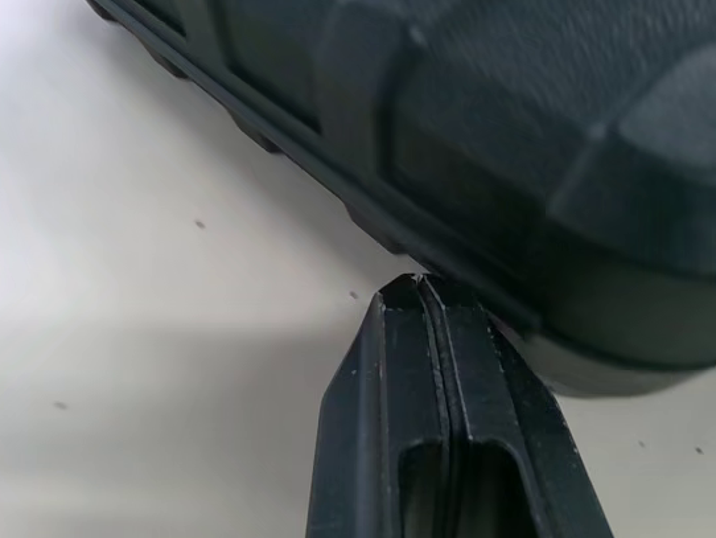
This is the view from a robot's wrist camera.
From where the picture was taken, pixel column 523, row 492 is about 5.5 cm away.
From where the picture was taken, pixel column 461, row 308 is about 7.4 cm away.
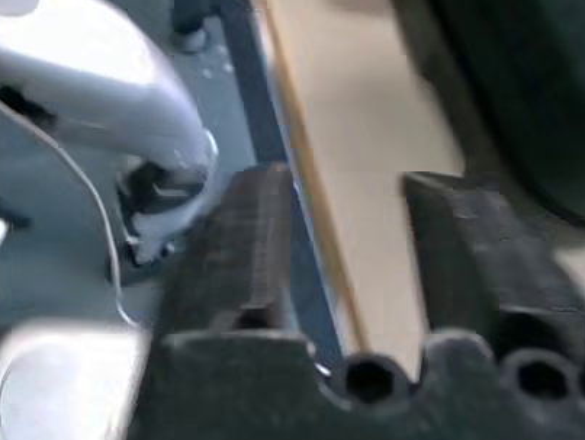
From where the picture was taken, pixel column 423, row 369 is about 6.1 cm away.
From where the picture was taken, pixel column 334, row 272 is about 17.1 cm away.
